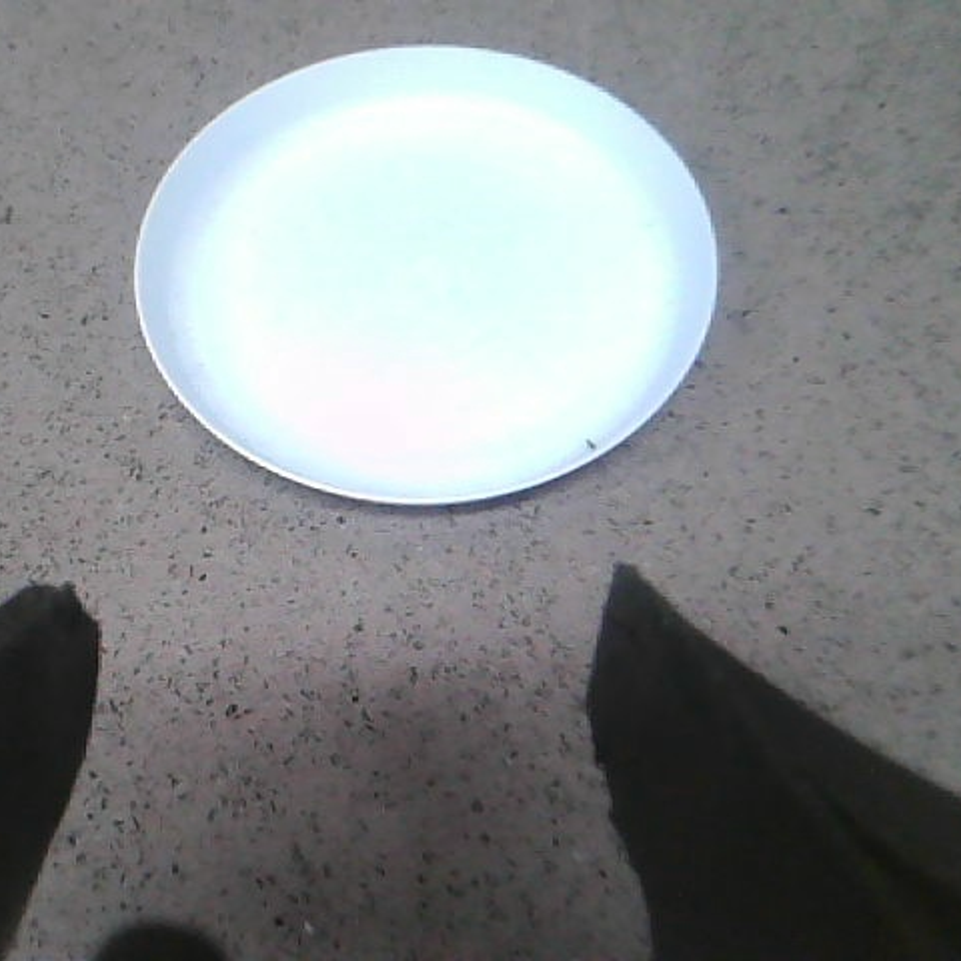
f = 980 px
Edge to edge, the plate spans 0.183 m.
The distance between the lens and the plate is 0.336 m.
